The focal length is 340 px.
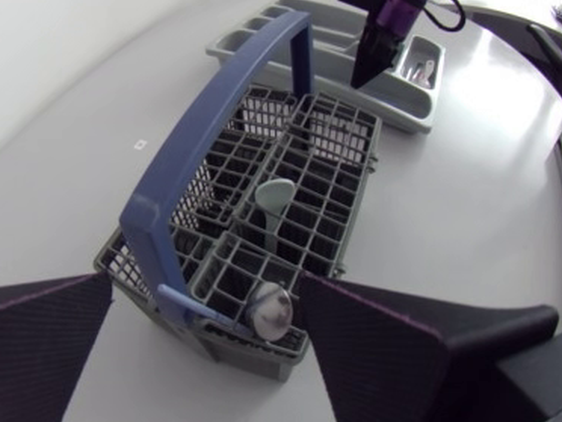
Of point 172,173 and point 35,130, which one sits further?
point 35,130

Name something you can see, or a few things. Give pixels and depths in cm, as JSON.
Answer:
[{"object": "round-bowled spoon", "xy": [271, 306], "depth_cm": 16.4}]

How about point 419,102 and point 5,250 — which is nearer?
point 5,250

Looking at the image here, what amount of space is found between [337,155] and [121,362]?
263 millimetres

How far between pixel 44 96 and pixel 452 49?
0.85 metres

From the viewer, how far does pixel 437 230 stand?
0.36 m

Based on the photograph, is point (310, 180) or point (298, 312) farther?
point (310, 180)

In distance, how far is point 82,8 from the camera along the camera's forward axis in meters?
0.50

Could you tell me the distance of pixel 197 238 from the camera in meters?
0.22

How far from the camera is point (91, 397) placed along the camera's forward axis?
0.25m

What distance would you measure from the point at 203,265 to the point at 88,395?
7.71 inches

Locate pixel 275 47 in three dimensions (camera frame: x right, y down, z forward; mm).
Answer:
(0, -93, 180)

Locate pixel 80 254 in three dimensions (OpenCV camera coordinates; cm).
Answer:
(-22.2, 5.3, 33.6)

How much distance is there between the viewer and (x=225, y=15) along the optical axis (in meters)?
0.70

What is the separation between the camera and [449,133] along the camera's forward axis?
1.494ft

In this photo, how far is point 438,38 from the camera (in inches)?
25.39

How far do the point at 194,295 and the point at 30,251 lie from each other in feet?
0.96

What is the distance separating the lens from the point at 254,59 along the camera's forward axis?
164mm
